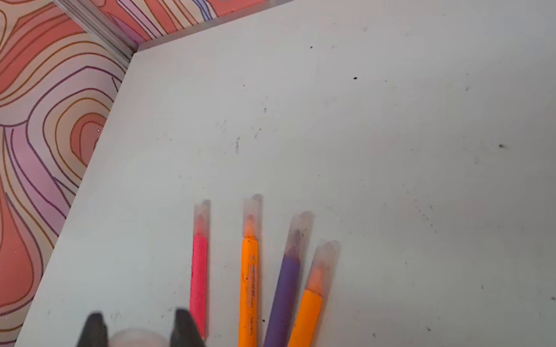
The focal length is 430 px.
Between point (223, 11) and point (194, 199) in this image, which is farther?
point (223, 11)

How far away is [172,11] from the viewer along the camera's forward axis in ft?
2.316

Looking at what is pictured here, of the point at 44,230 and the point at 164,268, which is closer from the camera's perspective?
the point at 164,268

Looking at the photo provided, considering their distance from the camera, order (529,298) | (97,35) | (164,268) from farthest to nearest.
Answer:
(97,35) > (164,268) > (529,298)

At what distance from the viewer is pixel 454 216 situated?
1.261 feet

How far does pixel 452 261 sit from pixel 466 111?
11.7 centimetres

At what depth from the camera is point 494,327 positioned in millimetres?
347

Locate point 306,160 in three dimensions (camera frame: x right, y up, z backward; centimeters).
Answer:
(2.3, 1.5, -46.9)

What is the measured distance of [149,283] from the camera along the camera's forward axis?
50.0 centimetres

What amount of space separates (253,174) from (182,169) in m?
0.111

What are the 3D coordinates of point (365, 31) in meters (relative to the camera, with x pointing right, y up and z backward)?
(0.090, 0.146, -0.503)

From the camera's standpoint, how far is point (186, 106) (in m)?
0.609

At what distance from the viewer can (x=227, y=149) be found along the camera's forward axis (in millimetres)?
530

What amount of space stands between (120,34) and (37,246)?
0.402 m

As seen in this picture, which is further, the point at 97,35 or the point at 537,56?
the point at 97,35

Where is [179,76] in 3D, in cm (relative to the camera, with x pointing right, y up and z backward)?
(-15.1, 14.1, -65.5)

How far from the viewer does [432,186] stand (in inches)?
15.76

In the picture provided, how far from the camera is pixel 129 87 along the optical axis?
0.722m

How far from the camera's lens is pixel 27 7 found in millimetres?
629

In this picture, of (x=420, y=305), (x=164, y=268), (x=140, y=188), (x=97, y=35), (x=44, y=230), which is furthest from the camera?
(x=97, y=35)

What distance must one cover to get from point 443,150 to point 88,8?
2.023 ft

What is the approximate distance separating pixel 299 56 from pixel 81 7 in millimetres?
437

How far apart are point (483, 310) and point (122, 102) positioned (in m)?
0.561
